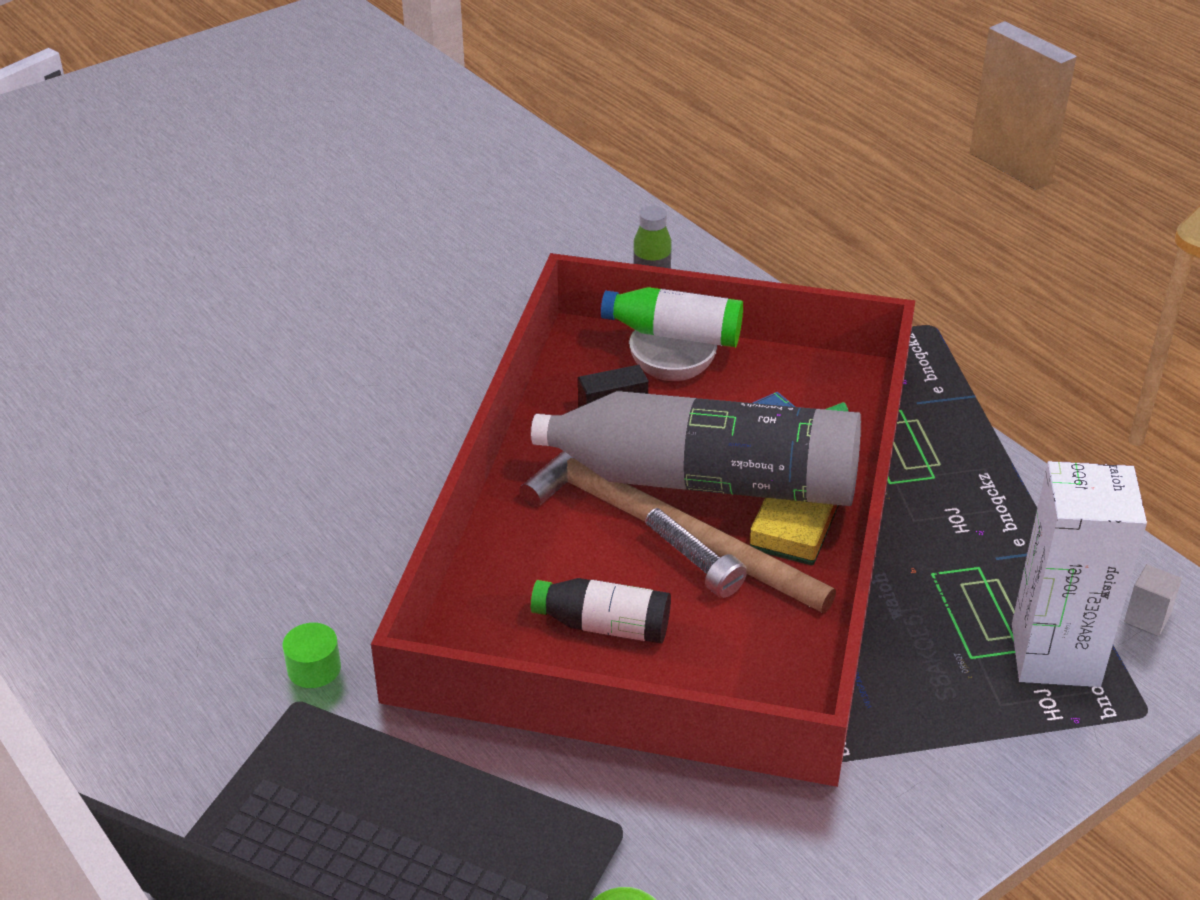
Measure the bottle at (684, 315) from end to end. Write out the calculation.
Real size ≈ 14.9 cm
Endpoints: (602, 304), (740, 324)
Size in pixels = √((740 − 602)² + (324 − 304)²) = 139 px
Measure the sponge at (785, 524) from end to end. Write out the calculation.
Real size ≈ 6.8 cm
Endpoints: (756, 517), (825, 535)
Size in pixels = √((825 − 756)² + (535 − 517)²) = 71 px
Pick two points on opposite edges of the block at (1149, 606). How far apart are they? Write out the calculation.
Real size ≈ 5.7 cm
Endpoints: (1141, 628), (1163, 571)
Size in pixels = √((1163 − 1141)² + (628 − 571)²) = 61 px
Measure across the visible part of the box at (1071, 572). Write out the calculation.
Real size ≈ 9.2 cm
Endpoints: (1025, 562), (1128, 585)
Size in pixels = √((1128 − 1025)² + (585 − 562)²) = 106 px
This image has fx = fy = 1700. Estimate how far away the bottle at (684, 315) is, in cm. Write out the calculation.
Distance from the camera = focal length × real size / size in pixels = 1700 × 14.9 / 139 = 182.2 cm
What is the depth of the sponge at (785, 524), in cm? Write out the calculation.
Distance from the camera = focal length × real size / size in pixels = 1700 × 6.8 / 71 = 162.8 cm
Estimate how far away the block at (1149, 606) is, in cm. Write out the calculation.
Distance from the camera = focal length × real size / size in pixels = 1700 × 5.7 / 61 = 158.9 cm
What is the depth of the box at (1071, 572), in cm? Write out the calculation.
Distance from the camera = focal length × real size / size in pixels = 1700 × 9.2 / 106 = 147.5 cm
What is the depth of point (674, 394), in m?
1.79
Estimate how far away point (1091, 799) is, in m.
1.39
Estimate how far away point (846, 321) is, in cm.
182.1
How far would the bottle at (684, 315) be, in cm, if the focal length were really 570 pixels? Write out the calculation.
Distance from the camera = focal length × real size / size in pixels = 570 × 14.9 / 139 = 61.1 cm
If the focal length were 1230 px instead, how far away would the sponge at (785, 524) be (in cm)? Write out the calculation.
Distance from the camera = focal length × real size / size in pixels = 1230 × 6.8 / 71 = 117.8 cm
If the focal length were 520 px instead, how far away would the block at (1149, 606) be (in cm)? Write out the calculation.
Distance from the camera = focal length × real size / size in pixels = 520 × 5.7 / 61 = 48.6 cm
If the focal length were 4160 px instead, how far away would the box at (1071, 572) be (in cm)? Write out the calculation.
Distance from the camera = focal length × real size / size in pixels = 4160 × 9.2 / 106 = 361.1 cm
